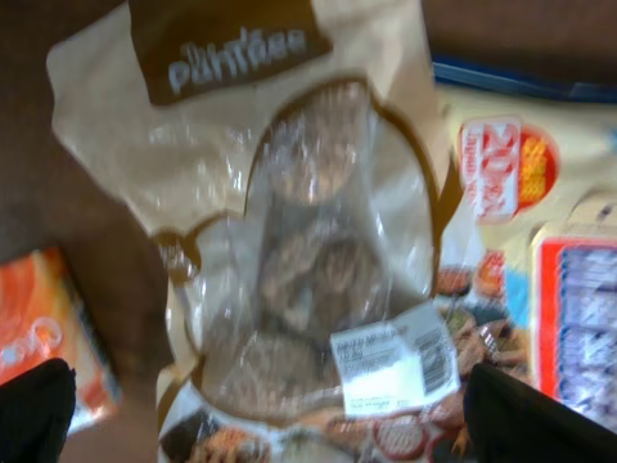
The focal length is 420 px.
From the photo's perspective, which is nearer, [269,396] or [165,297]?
[269,396]

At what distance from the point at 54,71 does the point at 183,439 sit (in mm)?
166

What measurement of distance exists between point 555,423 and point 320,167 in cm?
11.6

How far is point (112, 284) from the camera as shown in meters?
0.184

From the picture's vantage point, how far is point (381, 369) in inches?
6.43

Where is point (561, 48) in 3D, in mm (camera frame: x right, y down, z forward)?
(116, -84, 202)

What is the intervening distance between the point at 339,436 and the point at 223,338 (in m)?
0.063

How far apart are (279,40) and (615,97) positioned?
0.134 meters

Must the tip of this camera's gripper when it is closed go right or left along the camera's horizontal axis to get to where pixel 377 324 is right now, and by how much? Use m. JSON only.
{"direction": "right", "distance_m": 0.036}

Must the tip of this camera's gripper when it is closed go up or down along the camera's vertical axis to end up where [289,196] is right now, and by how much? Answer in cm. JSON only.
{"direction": "up", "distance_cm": 4.8}

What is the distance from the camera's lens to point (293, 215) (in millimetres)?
162

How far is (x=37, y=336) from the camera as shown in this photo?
0.153 m

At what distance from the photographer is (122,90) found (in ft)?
0.472

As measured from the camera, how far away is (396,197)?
16.8cm

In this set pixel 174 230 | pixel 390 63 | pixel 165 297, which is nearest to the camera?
pixel 174 230

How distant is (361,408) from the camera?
6.56 inches

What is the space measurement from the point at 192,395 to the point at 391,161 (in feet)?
0.400

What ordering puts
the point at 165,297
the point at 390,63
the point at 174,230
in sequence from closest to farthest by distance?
the point at 174,230, the point at 390,63, the point at 165,297

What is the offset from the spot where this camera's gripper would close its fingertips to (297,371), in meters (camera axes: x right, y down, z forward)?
(0.005, 0.021, 0.071)

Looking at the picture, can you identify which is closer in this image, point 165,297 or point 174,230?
point 174,230

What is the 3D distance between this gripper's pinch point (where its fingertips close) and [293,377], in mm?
74

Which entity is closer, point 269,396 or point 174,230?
point 174,230

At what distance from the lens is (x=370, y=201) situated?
0.169 m

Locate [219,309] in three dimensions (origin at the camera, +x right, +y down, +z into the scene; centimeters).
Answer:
(-3.4, 3.0, 15.7)

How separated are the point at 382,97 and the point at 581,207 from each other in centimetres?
8.4

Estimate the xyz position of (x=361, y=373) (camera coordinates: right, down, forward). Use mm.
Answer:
(20, 55, 163)

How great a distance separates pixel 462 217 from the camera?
172 millimetres
